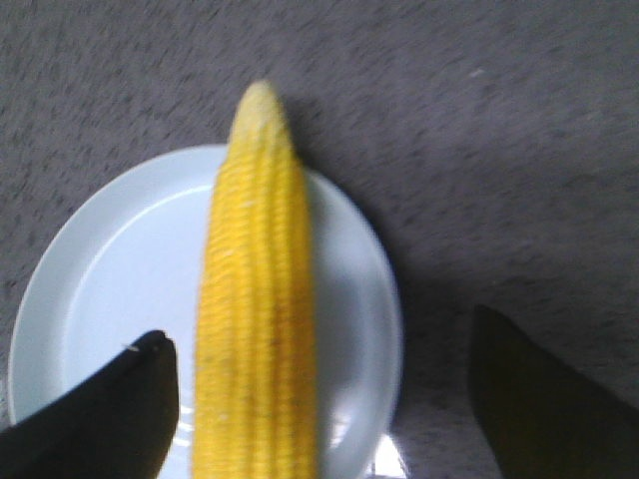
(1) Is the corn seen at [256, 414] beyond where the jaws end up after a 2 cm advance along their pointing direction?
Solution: Yes
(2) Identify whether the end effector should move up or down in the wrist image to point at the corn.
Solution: Down
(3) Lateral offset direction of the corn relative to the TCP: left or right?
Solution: Left
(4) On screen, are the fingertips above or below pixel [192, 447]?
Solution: Above
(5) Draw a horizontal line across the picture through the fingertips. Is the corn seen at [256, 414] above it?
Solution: No
